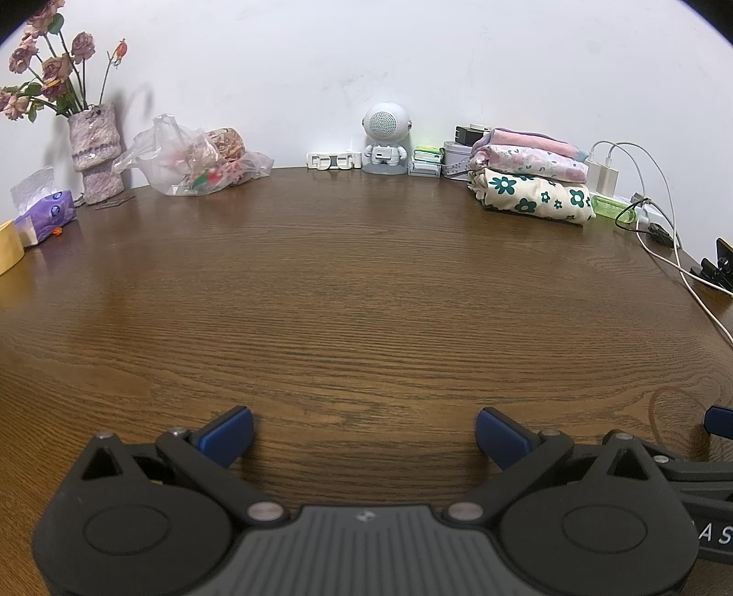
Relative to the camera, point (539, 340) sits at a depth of 206 mm.
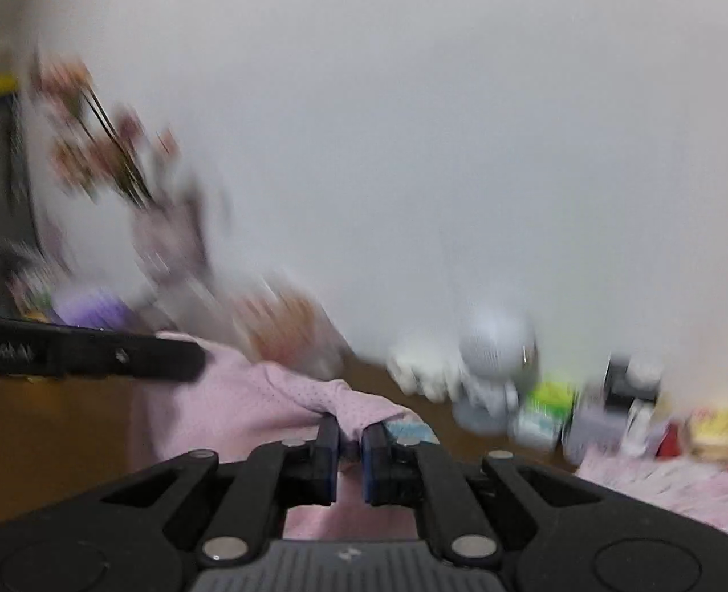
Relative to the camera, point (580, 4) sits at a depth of 295 mm.
